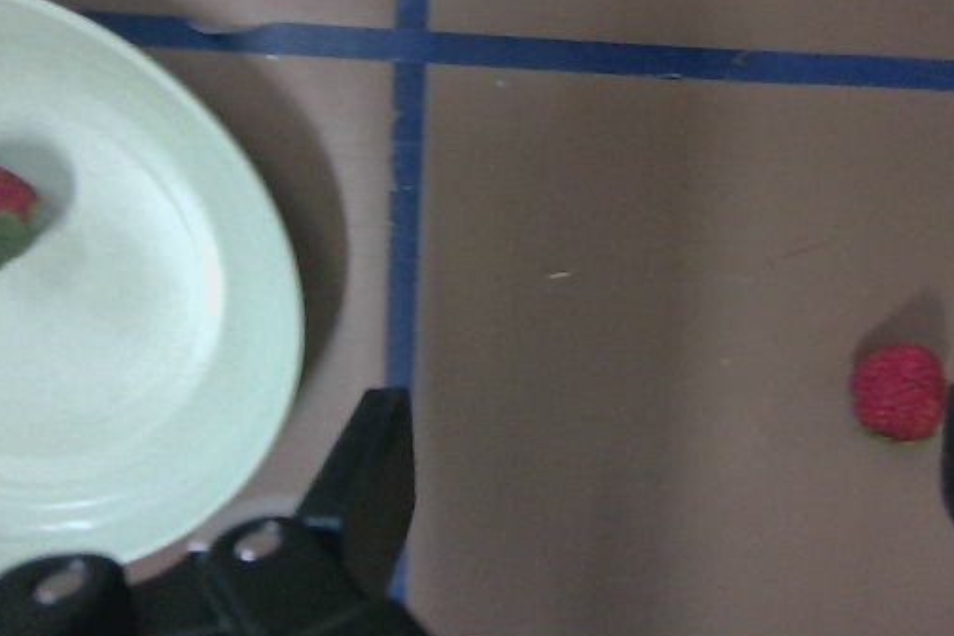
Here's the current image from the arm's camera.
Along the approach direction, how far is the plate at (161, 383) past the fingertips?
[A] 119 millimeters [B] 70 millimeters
[A] 119 millimeters
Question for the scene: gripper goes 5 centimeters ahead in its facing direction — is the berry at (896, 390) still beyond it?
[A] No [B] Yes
[B] Yes
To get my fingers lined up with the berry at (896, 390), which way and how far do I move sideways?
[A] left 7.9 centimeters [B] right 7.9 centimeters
[B] right 7.9 centimeters
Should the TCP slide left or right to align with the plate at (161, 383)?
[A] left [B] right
[A] left
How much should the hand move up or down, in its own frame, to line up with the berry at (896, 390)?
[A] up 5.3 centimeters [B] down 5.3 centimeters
[B] down 5.3 centimeters
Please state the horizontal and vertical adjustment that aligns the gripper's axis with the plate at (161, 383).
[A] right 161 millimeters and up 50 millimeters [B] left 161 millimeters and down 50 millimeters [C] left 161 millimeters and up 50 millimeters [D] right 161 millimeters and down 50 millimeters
[B] left 161 millimeters and down 50 millimeters
